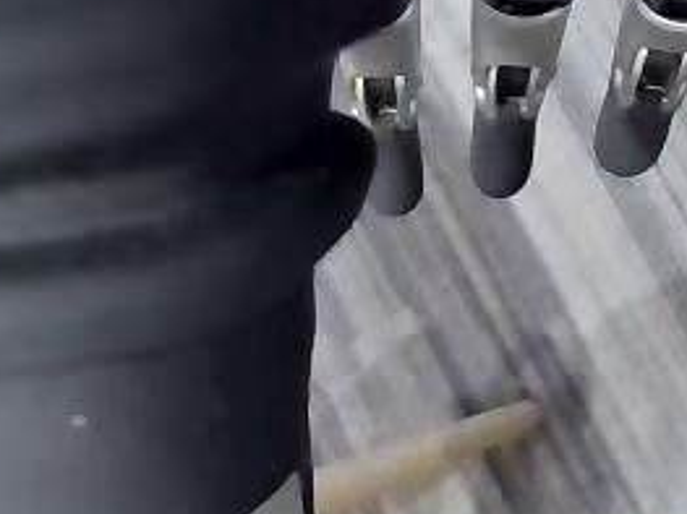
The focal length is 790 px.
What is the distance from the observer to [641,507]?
0.617m

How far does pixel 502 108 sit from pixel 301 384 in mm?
111

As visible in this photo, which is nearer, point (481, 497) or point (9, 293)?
point (9, 293)

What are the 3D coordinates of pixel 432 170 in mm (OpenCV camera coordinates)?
(79, -77, 710)

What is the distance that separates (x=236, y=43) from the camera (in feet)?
0.160

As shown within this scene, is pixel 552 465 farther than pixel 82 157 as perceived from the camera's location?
Yes

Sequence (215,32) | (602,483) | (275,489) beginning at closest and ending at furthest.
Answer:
1. (215,32)
2. (275,489)
3. (602,483)

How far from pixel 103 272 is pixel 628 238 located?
1.999ft

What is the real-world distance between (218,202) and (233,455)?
0.022 meters

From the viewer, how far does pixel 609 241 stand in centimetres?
62.1

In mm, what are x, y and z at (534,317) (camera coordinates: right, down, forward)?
(162, 51, 663)

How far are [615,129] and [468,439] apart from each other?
0.425m

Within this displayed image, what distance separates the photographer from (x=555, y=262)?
0.649 m

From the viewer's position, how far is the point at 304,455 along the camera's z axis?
2.98 inches

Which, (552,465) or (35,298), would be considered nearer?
(35,298)

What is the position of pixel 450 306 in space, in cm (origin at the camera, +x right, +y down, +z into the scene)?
(9.6, 4.5, 70.7)

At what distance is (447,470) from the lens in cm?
53.9

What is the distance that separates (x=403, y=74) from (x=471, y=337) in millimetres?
561

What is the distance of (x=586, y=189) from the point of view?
63.0 cm

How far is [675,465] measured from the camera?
600 mm

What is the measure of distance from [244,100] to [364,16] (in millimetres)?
12

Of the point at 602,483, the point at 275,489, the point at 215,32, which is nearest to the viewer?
the point at 215,32

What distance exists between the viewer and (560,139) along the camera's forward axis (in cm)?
64.0
